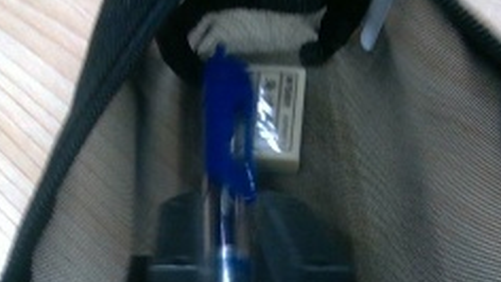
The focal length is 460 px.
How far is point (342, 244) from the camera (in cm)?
14.3
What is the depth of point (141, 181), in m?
0.16
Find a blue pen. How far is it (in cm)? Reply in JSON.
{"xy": [226, 107], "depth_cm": 12.5}
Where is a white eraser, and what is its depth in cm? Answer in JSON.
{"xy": [279, 117], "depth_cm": 13.7}
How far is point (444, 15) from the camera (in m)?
0.16
